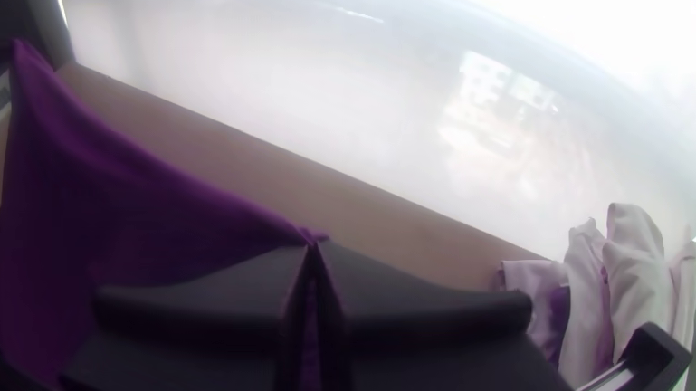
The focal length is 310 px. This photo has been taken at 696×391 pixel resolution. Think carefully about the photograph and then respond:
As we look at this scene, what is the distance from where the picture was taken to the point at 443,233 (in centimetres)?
37.9

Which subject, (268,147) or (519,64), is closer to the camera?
(519,64)

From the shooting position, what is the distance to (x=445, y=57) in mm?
347

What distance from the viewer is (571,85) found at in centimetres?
29.8

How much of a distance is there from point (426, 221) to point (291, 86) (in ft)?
0.955

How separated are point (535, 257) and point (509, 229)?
13.3 cm

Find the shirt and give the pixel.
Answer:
[114,203]

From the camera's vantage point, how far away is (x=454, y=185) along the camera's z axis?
1.585ft

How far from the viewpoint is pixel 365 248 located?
1.172ft

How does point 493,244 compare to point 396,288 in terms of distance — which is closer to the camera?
point 396,288

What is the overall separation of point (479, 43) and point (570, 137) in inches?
7.28

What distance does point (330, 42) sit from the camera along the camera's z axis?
0.390 meters

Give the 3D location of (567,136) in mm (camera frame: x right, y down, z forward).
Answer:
(307, -71, 346)

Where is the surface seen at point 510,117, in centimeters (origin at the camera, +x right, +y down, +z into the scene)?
(22.0, -9.8, 36.8)

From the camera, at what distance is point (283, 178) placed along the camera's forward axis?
0.396m

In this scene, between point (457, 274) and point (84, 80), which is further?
point (84, 80)

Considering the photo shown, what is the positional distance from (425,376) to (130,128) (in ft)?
1.754

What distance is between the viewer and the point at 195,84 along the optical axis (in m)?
0.552
